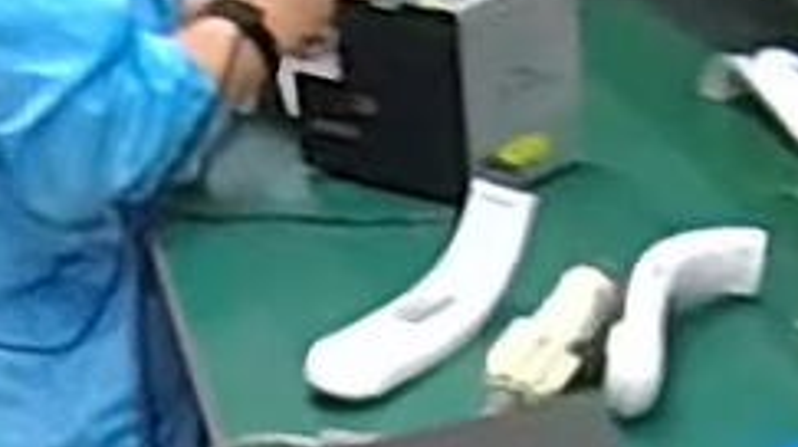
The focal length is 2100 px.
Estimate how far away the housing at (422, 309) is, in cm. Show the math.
Edge pixels: (533, 193), (331, 399)
Physical span ≈ 17.1 cm
Span in pixels = √((533 - 331)² + (399 - 193)²) = 289 px
Distance from the camera = focal length × physical span / span in pixels = 2100 × 17.1 / 289 = 124.3 cm
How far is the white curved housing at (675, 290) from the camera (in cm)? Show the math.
Edge pixels: (765, 230), (605, 402)
Physical span ≈ 13.4 cm
Span in pixels = √((765 - 605)² + (402 - 230)²) = 235 px
Distance from the camera = focal length × physical span / span in pixels = 2100 × 13.4 / 235 = 119.7 cm
